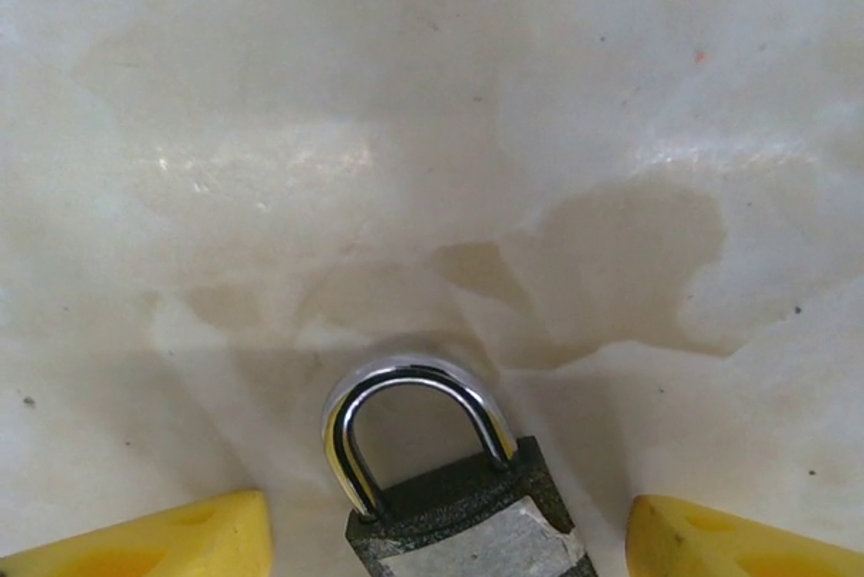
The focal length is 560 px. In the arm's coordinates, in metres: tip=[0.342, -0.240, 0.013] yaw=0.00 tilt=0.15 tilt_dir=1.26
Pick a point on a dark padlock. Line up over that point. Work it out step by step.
Dark padlock: pixel (477, 550)
Spot straight below the gripper: (450, 519)
Offset right in the picture ≈ 0.003 m
Offset up in the picture ≈ 0.003 m
Picture right, in the arm's axes = (cos(yaw), sin(yaw)) = (cos(0.00), sin(0.00)) = (1.000, 0.000)
Picture up, in the arm's axes = (-sin(yaw), cos(yaw)) = (0.000, 1.000)
Move = offset right * picture right + offset up * picture up = 0.003 * (1.000, 0.000) + 0.003 * (0.000, 1.000) = (0.003, 0.003) m
Goal = tip + move = (0.342, -0.240) + (0.003, 0.003) = (0.345, -0.237) m
Length of the move = sqrt(0.003^2 + 0.003^2) = 0.004 m
Already lined up (within 0.02 m)? 0.004 < 0.02, so yes
